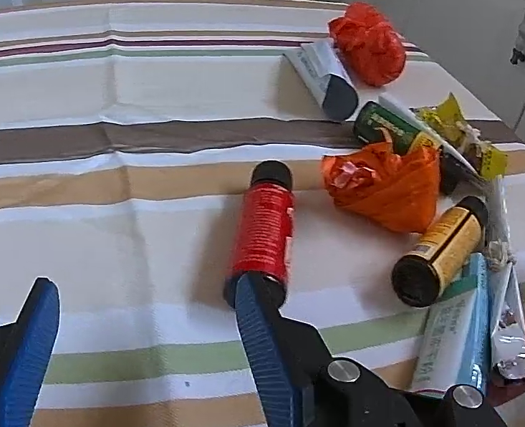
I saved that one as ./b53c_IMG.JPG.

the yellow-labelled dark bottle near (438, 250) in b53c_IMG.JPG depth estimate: 17 centimeters
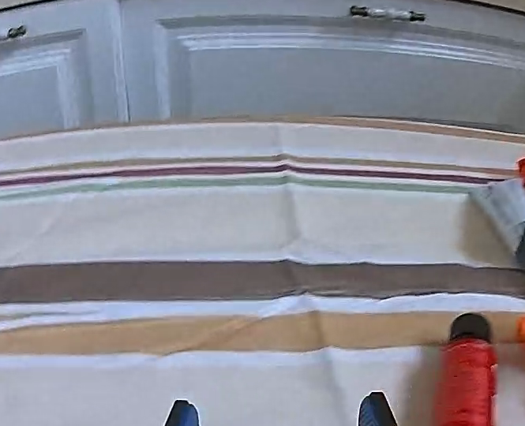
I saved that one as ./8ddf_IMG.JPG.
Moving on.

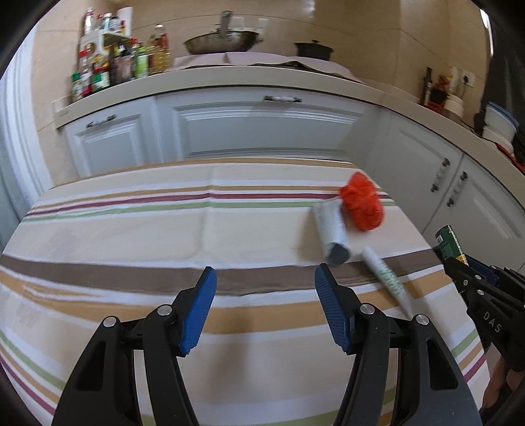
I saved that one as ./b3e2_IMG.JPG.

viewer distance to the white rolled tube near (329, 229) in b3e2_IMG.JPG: 20 centimeters
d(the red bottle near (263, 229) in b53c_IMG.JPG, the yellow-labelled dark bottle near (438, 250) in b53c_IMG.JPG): 8 centimeters
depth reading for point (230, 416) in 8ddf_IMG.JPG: 17 centimeters
